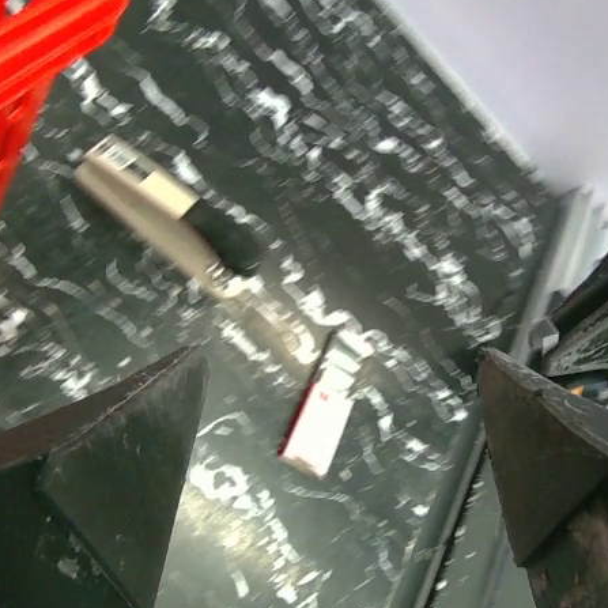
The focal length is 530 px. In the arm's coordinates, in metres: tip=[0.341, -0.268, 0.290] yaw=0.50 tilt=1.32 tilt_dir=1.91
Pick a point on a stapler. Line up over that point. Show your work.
Stapler: at (163, 214)
Where the gripper would land: (126, 449)
Error right in the picture: about -0.010 m, after correcting for the viewing angle (in raw pixels, the point is right of the landing spot)
Error up in the picture: about 0.158 m
Picture right, in the arm's axes = (cos(yaw), sin(yaw)) = (cos(0.50), sin(0.50)) = (0.878, 0.479)
Picture up, in the arm's axes = (-sin(yaw), cos(yaw)) = (-0.479, 0.878)
Move = error right * picture right + error up * picture up = -0.010 * (0.878, 0.479) + 0.158 * (-0.479, 0.878) = (-0.084, 0.134) m
New position = tip + move = (0.341, -0.268) + (-0.084, 0.134) = (0.257, -0.134) m
Length of the move = sqrt((-0.084)^2 + 0.134^2) = 0.158 m
Already lined up (within 0.02 m)? 0.158 >= 0.02, so no
